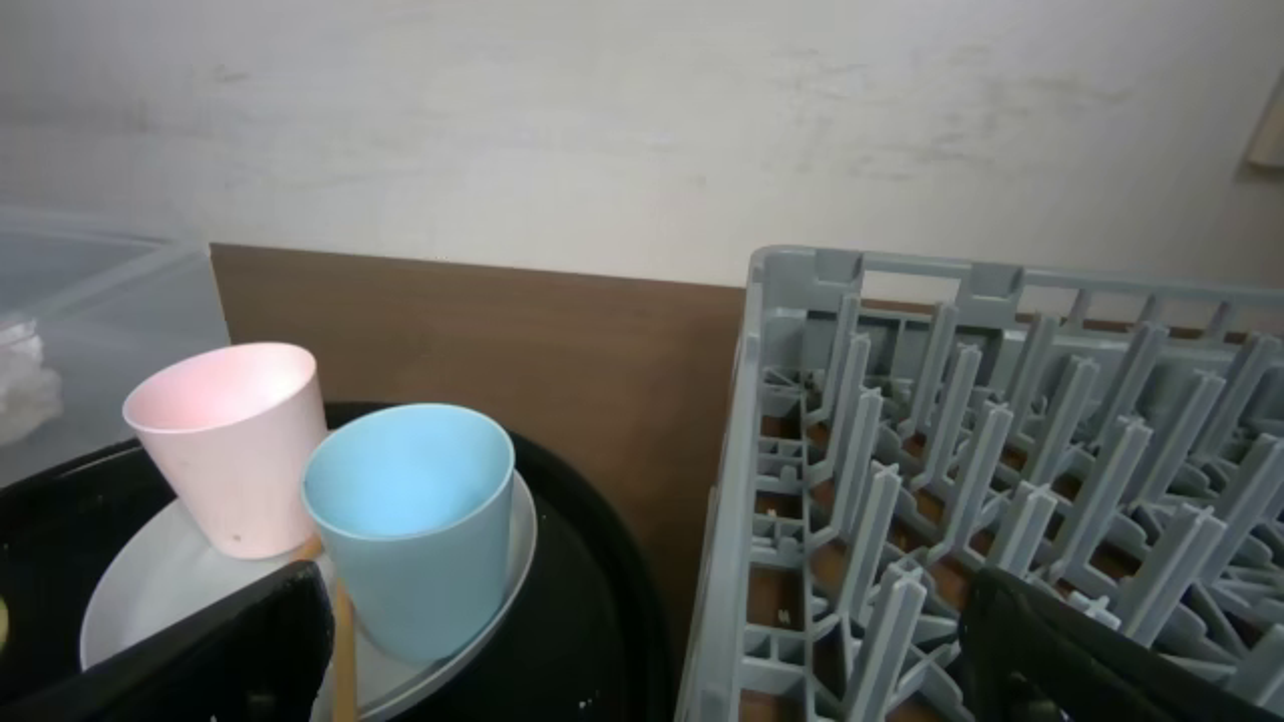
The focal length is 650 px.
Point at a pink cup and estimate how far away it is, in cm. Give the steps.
Location: (189, 402)
Opposite edges: (208, 354), (275, 554)
Apparent size = √((275 − 208)² + (554 − 354)²) = 211 px
Actual size ≈ 10.1 cm
Distance = focal length × actual size ÷ apparent size = 650 × 10.1 ÷ 211 = 31.1 cm
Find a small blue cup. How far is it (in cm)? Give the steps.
Location: (408, 478)
Opposite edges: (408, 406), (408, 660)
Apparent size = 660 − 406 = 254 px
Actual size ≈ 10.0 cm
Distance = focal length × actual size ÷ apparent size = 650 × 10.0 ÷ 254 = 25.6 cm
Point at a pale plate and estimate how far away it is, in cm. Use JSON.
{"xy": [167, 578], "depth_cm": 29.5}
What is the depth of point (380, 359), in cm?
49.9
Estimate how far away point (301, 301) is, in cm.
58.9
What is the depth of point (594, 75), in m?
0.558
